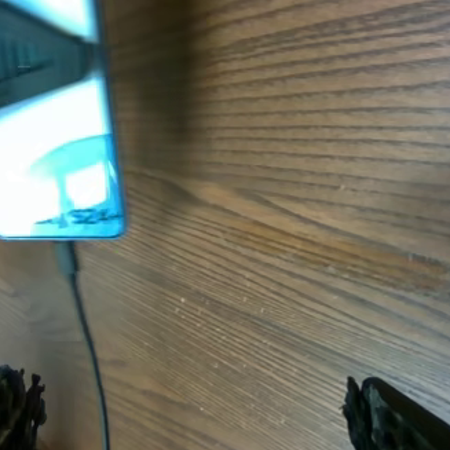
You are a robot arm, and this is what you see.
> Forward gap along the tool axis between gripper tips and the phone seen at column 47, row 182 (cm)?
13.3 cm
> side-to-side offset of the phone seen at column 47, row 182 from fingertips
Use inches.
3.0 in left
